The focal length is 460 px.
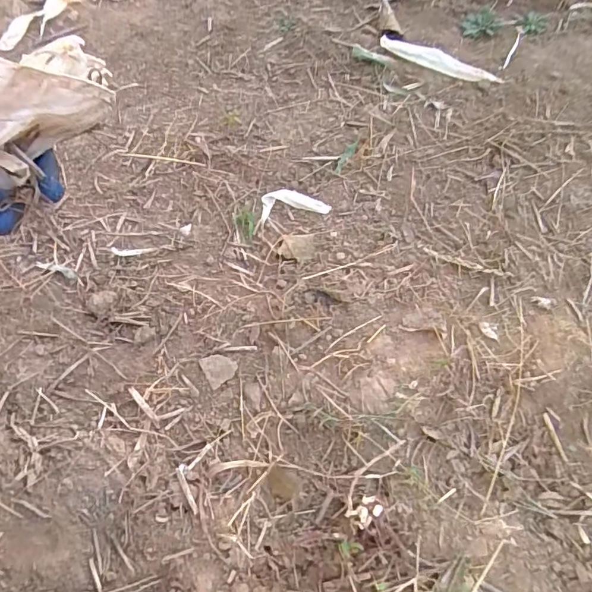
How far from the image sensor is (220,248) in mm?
600

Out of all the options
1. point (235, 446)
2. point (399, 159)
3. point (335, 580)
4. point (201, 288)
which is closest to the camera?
point (335, 580)

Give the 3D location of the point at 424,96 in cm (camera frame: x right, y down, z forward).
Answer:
(20.1, -31.2, 72.0)

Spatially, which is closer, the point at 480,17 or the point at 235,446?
the point at 235,446

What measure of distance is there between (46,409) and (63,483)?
83 millimetres

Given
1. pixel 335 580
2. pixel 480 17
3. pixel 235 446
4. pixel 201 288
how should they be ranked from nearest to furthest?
pixel 335 580 → pixel 235 446 → pixel 201 288 → pixel 480 17

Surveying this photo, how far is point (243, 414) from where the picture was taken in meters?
0.49

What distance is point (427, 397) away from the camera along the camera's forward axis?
0.48 meters

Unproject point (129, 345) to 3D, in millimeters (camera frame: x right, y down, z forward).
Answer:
(-189, 56, 523)

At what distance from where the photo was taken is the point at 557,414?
0.48m

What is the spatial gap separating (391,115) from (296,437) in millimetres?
492

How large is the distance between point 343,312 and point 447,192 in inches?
9.82

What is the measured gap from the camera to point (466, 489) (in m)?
0.46

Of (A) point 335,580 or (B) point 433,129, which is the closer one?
(A) point 335,580

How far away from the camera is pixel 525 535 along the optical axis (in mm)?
438

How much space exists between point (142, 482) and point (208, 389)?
0.11 m

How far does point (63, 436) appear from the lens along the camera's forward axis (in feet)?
1.56

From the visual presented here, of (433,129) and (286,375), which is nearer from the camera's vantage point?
(286,375)

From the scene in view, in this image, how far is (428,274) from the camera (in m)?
0.56

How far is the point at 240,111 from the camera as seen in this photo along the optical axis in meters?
0.71

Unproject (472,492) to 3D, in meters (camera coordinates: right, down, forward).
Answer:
(0.176, 0.195, 0.457)

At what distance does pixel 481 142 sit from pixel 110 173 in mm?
535

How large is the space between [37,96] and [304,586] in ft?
1.43
